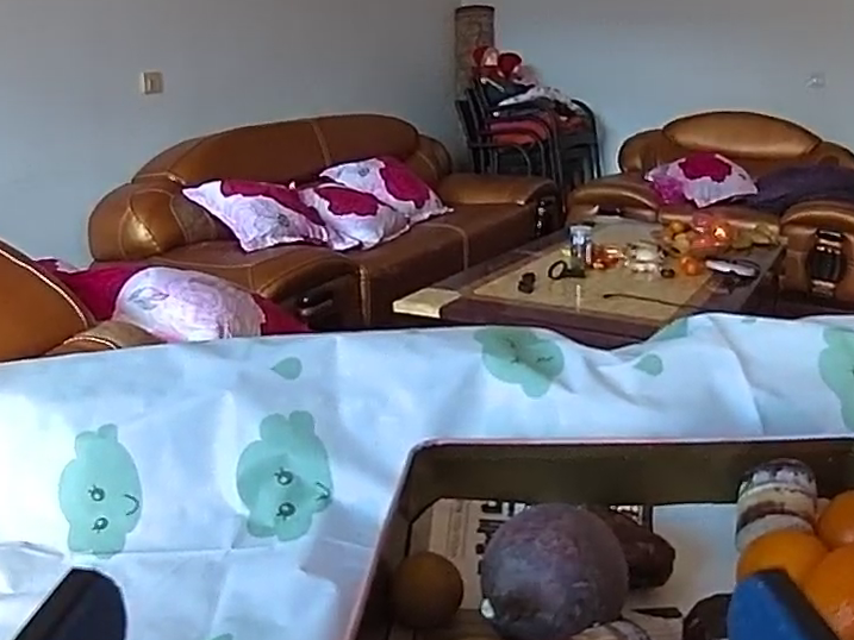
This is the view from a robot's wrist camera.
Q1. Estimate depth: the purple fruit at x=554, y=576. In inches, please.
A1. Approx. 8.3 in.

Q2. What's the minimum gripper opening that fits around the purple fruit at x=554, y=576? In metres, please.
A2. Approx. 0.045 m.

